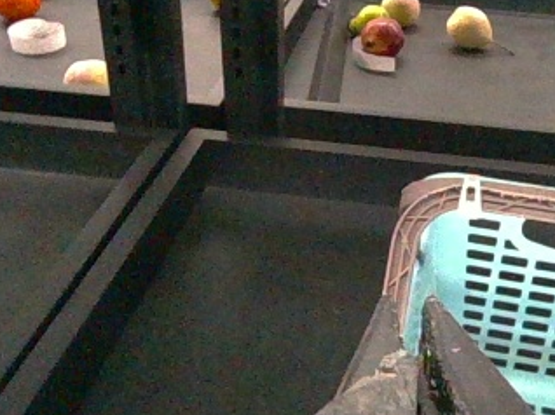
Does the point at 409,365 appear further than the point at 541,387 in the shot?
No

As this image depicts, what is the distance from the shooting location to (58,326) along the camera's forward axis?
624 mm

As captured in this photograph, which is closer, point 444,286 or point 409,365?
point 409,365

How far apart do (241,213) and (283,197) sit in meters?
0.06

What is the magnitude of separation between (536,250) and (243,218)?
40.1cm

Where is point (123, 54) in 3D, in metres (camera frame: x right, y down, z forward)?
(-0.188, -0.188, 0.867)

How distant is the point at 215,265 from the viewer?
0.79 meters

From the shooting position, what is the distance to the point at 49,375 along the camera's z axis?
0.58m

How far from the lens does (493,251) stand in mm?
554

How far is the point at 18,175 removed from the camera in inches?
37.48

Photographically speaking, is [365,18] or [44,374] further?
[365,18]

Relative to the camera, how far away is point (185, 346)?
69.2 centimetres

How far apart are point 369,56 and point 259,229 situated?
21.47 inches

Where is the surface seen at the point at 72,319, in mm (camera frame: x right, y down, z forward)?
(-176, 97, 630)

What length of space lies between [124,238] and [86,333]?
0.13 metres

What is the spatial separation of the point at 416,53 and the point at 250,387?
845 millimetres

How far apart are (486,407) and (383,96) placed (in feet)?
3.59

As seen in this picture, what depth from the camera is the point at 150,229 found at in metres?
0.76

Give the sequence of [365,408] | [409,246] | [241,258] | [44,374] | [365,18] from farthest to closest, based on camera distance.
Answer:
[365,18], [241,258], [44,374], [409,246], [365,408]

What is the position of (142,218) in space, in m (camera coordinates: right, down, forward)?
(-0.142, 0.011, 0.761)

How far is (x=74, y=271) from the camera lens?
68.2cm

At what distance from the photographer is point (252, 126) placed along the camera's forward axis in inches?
36.16

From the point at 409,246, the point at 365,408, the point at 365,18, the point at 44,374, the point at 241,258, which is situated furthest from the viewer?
the point at 365,18
